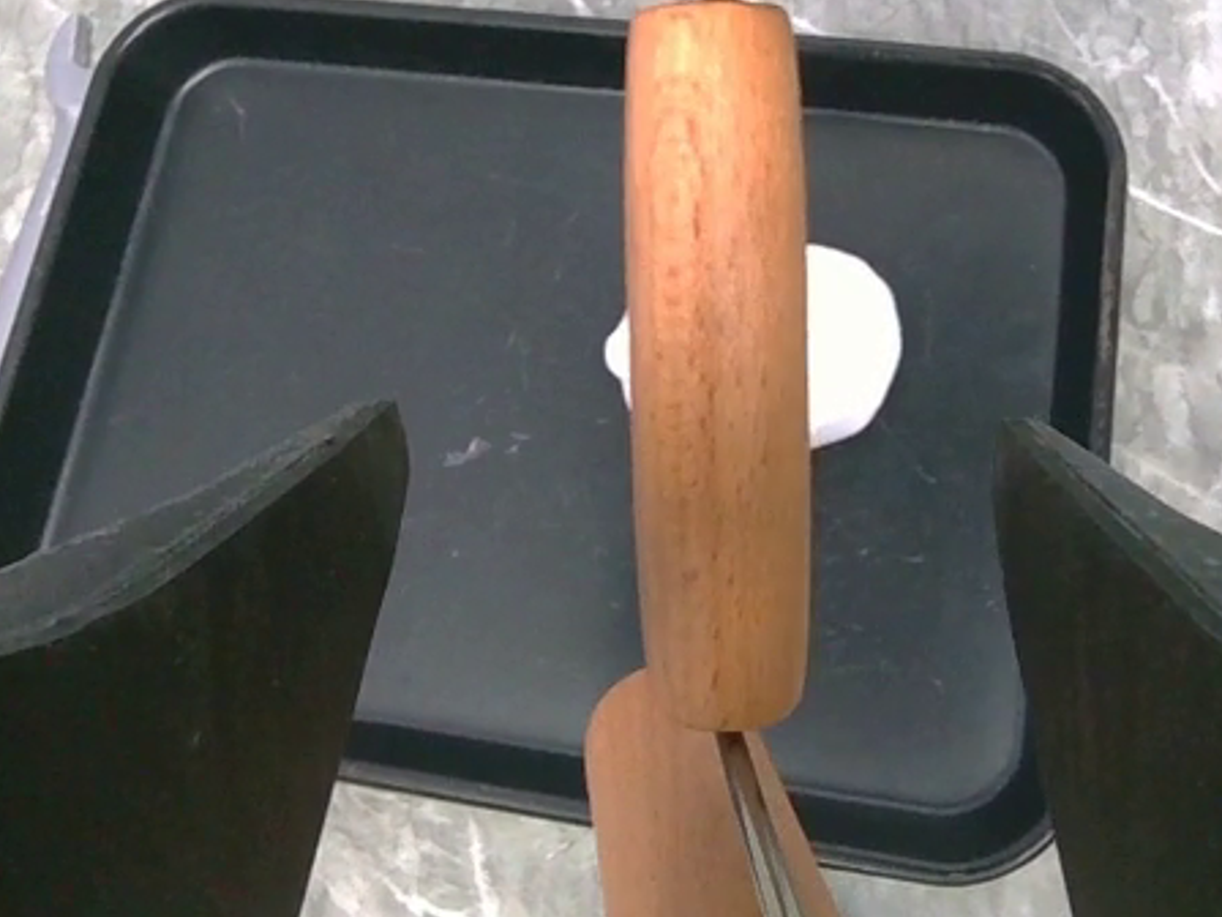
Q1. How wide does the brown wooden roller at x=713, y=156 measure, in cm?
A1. About 2 cm.

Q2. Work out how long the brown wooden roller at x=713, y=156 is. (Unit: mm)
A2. About 88 mm.

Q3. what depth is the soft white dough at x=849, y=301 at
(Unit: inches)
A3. About 14 in.

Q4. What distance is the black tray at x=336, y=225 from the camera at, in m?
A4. About 0.40 m.

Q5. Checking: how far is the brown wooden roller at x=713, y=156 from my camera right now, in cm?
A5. About 14 cm.

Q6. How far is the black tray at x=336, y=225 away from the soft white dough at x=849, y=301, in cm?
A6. About 18 cm.

